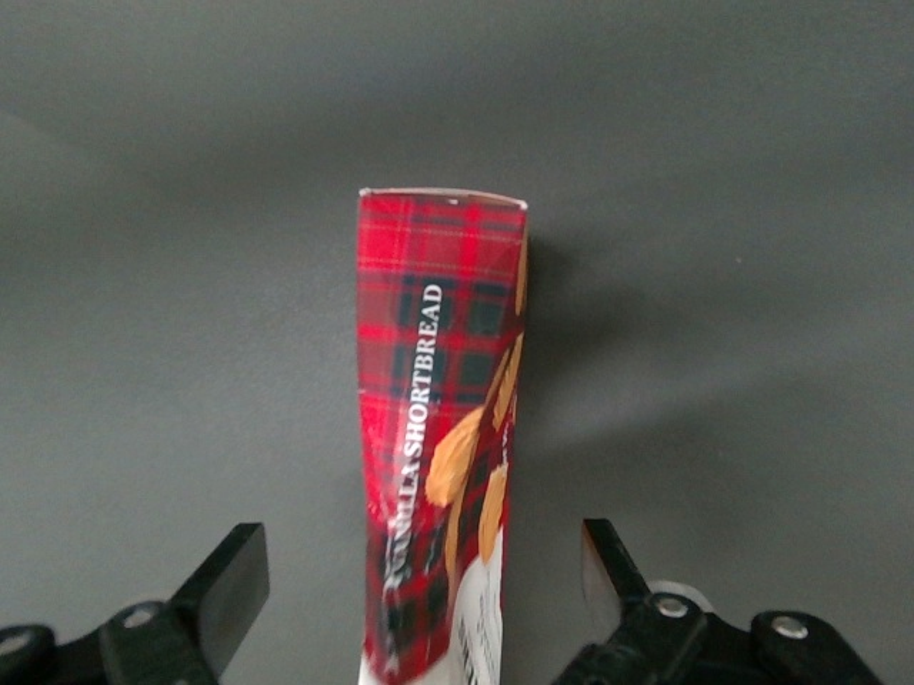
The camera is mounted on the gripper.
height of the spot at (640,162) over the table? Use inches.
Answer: 0.0 inches.
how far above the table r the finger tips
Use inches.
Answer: 3.1 inches.
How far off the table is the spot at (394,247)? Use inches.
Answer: 4.3 inches.
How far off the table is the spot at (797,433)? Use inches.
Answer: 0.0 inches.
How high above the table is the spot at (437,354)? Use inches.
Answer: 4.3 inches.
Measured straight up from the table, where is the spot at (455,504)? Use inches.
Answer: 4.1 inches.
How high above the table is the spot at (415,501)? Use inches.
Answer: 4.4 inches.
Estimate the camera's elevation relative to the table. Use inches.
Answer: 9.3 inches.
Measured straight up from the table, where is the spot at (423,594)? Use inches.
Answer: 4.4 inches.
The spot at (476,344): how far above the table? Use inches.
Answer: 4.1 inches.
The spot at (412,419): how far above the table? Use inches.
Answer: 4.4 inches.
